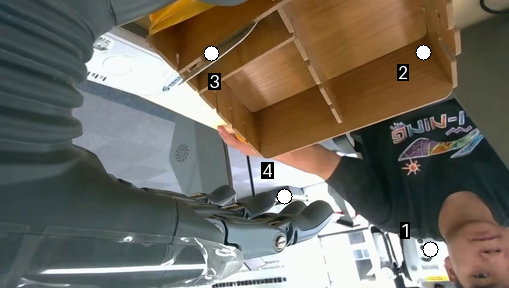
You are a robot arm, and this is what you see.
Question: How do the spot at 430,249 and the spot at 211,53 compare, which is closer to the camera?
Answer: spot at 211,53

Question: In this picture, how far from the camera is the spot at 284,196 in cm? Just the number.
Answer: 496.2

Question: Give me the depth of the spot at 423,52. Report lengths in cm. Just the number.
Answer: 23.2

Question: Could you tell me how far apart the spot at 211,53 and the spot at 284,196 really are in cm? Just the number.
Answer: 490.7

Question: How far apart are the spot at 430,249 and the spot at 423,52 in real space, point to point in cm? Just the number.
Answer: 172.4

